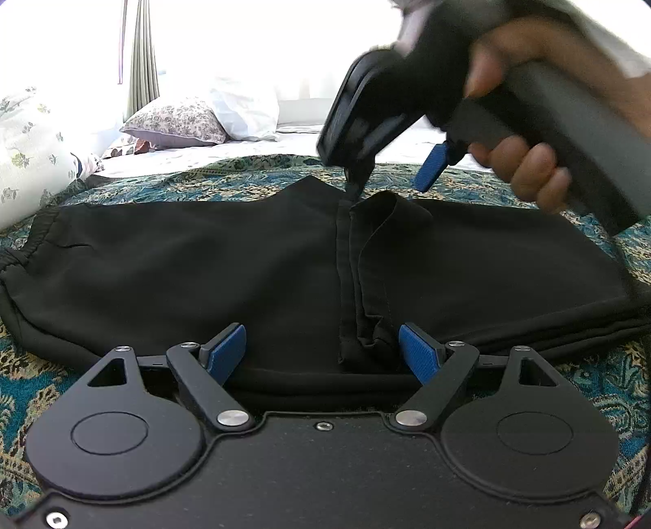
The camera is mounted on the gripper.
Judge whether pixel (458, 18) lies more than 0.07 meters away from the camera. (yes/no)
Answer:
yes
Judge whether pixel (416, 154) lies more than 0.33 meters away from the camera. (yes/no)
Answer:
yes
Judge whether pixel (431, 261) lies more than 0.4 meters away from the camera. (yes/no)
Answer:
no
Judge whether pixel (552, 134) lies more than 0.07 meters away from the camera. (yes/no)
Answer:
yes
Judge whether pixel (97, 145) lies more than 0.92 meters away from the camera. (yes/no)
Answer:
yes
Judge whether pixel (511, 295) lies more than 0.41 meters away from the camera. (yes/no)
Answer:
no
